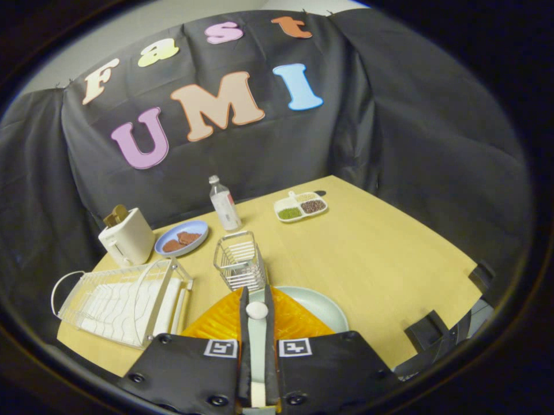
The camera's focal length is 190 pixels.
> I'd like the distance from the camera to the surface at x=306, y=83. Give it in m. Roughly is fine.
I'd estimate 0.71 m.
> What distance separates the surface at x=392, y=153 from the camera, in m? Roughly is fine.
0.82 m.
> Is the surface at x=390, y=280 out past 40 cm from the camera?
No
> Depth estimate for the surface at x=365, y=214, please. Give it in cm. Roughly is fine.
Maybe 50 cm.
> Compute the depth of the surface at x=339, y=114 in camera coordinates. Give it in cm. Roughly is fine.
It's roughly 78 cm from the lens.
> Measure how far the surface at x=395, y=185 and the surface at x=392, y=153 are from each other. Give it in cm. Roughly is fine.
It comes to 19 cm.
